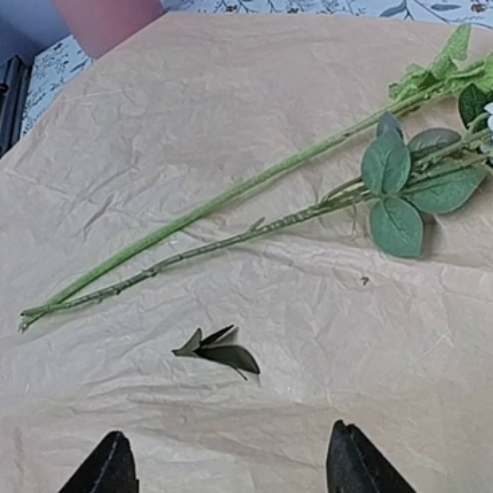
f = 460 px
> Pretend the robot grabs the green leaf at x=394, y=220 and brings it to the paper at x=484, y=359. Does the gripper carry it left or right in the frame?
right
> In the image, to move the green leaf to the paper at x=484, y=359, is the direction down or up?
down
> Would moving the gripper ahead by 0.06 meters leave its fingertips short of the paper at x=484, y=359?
yes
